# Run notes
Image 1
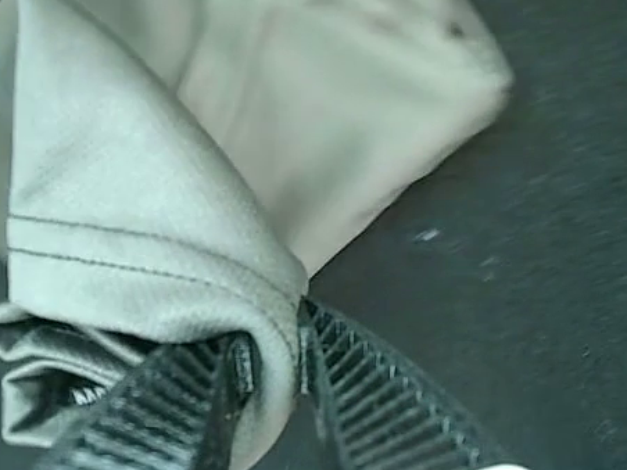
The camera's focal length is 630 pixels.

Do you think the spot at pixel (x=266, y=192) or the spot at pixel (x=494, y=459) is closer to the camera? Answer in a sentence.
I'd say the spot at pixel (x=494, y=459).
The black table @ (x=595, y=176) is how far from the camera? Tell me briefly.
Maybe 0.217 m.
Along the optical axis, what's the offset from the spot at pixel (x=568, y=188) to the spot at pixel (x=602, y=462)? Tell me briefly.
Approximately 0.041 m.
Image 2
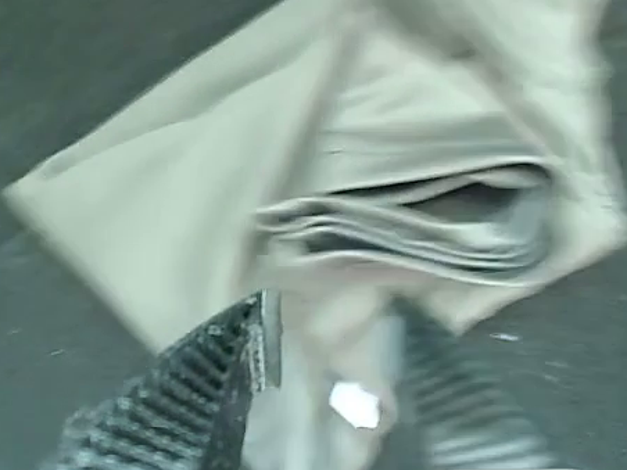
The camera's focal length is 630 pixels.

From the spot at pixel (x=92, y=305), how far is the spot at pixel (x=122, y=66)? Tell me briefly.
Approximately 0.087 m.
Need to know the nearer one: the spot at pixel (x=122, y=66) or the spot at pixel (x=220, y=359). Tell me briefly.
The spot at pixel (x=220, y=359), it seems.
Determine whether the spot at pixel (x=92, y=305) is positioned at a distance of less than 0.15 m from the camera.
No
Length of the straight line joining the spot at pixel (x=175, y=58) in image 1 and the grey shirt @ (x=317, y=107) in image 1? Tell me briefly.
Roughly 0.047 m in a straight line.
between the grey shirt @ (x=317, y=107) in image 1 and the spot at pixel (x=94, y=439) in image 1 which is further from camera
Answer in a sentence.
It would be the grey shirt @ (x=317, y=107) in image 1.
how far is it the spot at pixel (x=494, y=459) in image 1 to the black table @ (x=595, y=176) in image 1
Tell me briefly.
Estimated: 0.158 m.
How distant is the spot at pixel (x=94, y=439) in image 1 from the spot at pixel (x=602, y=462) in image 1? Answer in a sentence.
They're about 0.237 m apart.
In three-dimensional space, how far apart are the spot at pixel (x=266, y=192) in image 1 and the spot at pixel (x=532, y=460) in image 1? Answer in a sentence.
I'd say 0.161 m.
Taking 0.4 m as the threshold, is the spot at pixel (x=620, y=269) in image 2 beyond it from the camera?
No
